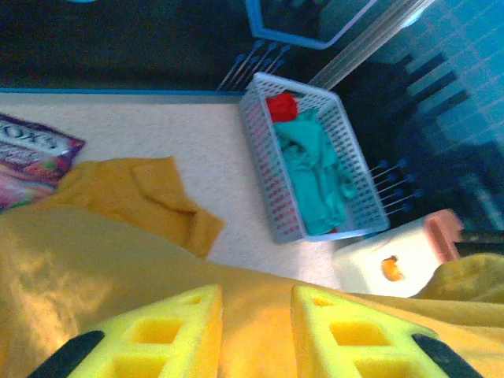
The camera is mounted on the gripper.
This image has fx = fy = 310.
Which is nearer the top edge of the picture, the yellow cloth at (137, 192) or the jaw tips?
The yellow cloth at (137, 192).

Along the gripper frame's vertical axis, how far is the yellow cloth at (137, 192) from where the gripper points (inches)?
Down 5.2 inches.

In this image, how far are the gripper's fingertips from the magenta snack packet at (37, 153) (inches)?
15.0 inches.

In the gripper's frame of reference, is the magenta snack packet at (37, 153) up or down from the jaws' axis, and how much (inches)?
Down 2.2 inches.

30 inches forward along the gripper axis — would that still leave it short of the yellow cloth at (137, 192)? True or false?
False.

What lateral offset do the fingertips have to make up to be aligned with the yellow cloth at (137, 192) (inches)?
Left 6.8 inches.

